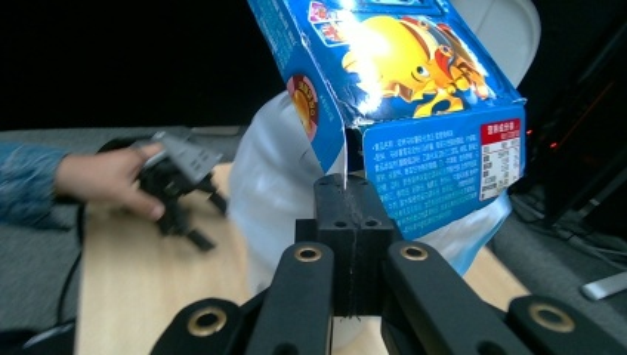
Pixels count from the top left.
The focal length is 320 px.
The camera sees the snack box at (413, 95) at a depth of 146 millimetres.
The distance from the camera to the point at (450, 241) is 252 millimetres.
The distance separating the point at (389, 55) and the point at (581, 324) is roughly 132 millimetres.
The Euclidean distance from the snack box at (413, 95) to the point at (558, 198) measures 1877 millimetres.
The camera depth at the point at (355, 22) is 159 millimetres.
The segment joining the point at (42, 321) and the point at (355, 22) has a length of 1232 millimetres.
The point at (389, 55) lies at roughly 155 millimetres from the camera.
The image puts the point at (558, 198) at a depth of 1596 millimetres.
